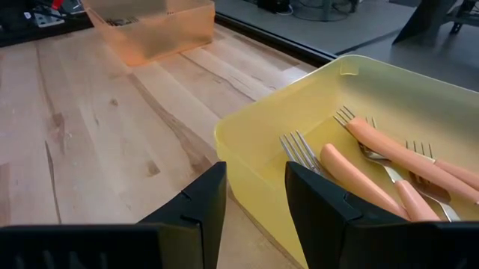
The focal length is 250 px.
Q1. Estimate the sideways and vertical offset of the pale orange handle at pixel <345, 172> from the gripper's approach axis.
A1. 77 mm to the right; 45 mm down.

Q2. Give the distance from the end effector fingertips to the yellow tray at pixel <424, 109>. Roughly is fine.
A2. 200 mm.

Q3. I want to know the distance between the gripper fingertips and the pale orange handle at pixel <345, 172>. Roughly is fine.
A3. 120 mm.

